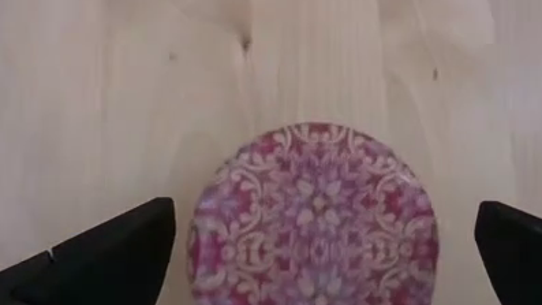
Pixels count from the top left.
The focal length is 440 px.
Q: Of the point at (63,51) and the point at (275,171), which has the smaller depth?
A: The point at (275,171)
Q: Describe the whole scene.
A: A round object with an ornate pink, purple and cream pattern sits on a pale wooden surface. Black gripper fingers reach in from the left and right sides. The wood has visible grain and a few small dark marks.
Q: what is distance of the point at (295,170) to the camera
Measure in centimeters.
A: About 11.8 cm
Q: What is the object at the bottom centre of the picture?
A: It is a round object with a decorative floral pattern.
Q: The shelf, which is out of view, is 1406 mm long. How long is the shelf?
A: 1406 mm
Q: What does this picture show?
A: It shows a round, pink and purple patterned object on light wood between two black gripper fingers.
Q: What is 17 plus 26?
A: 43
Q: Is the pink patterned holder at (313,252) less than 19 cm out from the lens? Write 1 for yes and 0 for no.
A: 1
